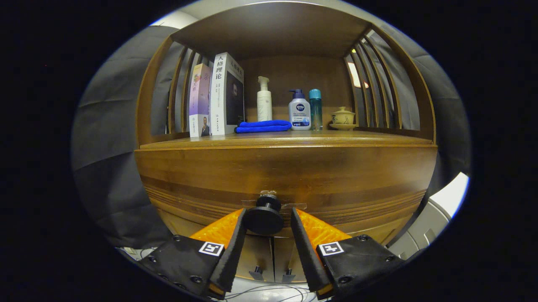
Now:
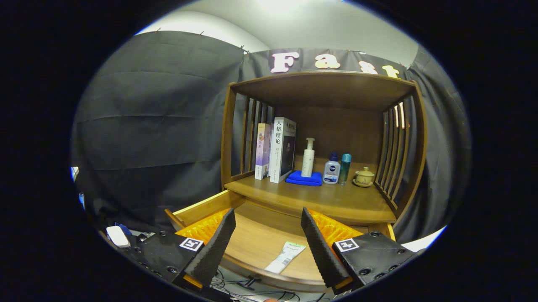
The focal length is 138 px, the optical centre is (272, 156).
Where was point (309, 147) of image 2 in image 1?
[263, 88]
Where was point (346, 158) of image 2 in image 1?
[315, 95]
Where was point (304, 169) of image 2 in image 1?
[260, 115]
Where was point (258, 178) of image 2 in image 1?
[194, 134]
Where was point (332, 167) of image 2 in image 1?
[299, 106]
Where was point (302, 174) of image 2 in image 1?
[260, 120]
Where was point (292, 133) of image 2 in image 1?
[239, 78]
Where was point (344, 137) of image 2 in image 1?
[303, 81]
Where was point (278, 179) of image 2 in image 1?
[224, 128]
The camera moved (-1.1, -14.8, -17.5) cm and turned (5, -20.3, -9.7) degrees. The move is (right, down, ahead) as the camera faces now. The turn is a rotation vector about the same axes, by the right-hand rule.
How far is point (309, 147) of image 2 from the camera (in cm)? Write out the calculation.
Match in image 1: (263, 88)
Lens distortion: too large to triangulate
Depth: about 53.4 cm
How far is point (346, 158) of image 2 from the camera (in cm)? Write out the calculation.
Match in image 1: (315, 95)
Lens distortion: too large to triangulate
Depth: about 46.3 cm
